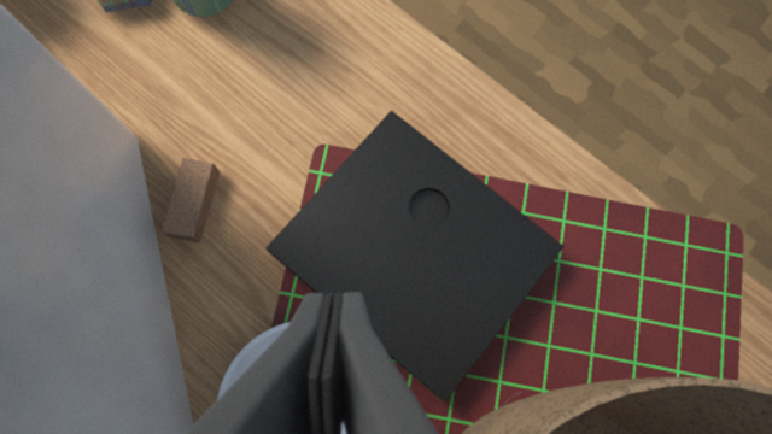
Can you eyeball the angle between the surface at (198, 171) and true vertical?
90 deg.
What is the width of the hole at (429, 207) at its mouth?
1.2 inches.
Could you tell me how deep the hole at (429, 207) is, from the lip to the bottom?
0.2 inches.
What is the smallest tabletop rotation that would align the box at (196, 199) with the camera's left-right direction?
79 deg.
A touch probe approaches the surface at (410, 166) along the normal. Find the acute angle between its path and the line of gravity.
0 deg.
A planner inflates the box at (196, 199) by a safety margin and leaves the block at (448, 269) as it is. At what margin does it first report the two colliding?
2.1 inches.
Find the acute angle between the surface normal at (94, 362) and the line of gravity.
90 deg.
